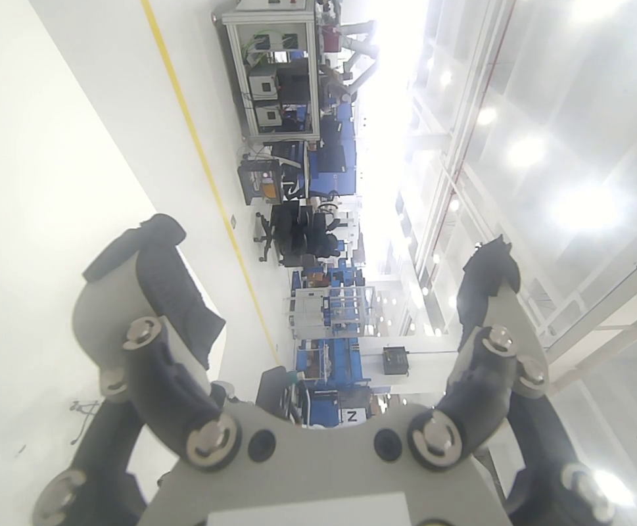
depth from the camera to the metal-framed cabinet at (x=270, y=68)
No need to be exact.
Approximately 10 ft.
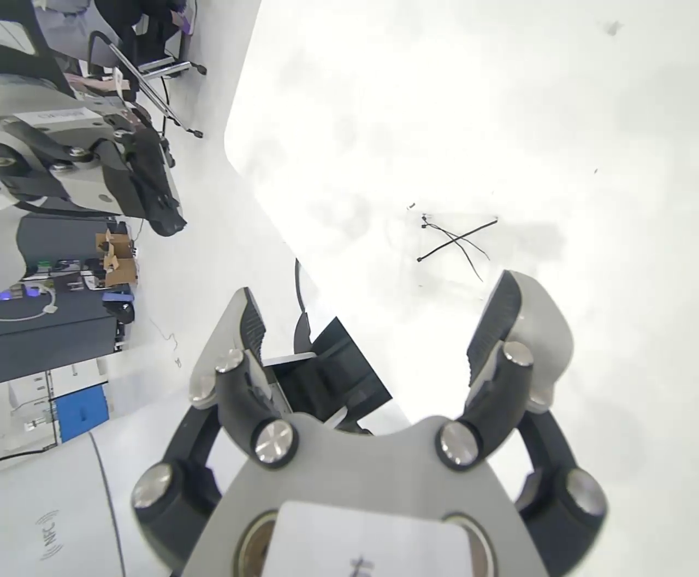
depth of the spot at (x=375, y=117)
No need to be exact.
Approximately 1 ft.
